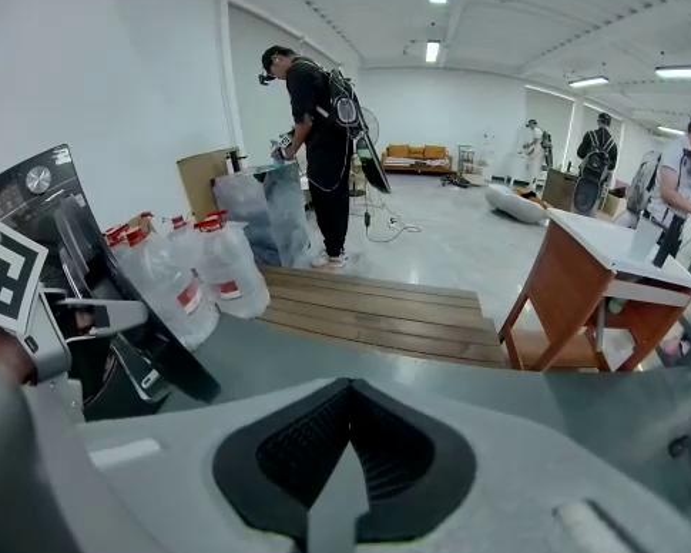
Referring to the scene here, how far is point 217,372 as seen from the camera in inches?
27.43

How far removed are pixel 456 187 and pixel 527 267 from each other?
281.6cm

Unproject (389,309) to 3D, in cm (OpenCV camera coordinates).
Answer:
(22.8, 17.4, 108.5)

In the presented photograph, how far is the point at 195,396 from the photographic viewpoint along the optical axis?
24.7 centimetres

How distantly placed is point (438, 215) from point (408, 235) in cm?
79.1

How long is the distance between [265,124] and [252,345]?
89.30 inches

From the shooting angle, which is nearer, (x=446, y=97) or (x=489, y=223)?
(x=489, y=223)

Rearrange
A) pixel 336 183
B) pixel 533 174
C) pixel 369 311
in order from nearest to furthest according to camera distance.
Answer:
pixel 369 311 → pixel 336 183 → pixel 533 174

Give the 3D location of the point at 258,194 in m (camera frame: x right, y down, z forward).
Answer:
(-0.584, -0.546, 1.328)

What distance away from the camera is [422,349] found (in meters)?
0.845

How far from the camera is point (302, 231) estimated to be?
1892mm

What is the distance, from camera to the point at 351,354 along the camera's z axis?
76.8 cm

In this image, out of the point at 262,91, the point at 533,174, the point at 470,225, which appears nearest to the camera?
the point at 262,91

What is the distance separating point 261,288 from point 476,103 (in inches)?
225.02

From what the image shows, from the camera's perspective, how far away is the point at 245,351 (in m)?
0.785

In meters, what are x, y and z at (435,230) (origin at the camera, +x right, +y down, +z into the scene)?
(0.999, -0.517, 2.238)

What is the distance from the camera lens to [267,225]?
1.452 meters

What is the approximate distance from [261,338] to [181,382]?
641 mm

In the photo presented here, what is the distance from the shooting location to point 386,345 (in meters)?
0.879

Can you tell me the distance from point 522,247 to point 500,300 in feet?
3.616

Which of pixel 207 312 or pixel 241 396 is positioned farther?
pixel 207 312

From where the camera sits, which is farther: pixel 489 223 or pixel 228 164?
pixel 489 223

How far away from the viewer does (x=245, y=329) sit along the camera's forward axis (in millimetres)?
884
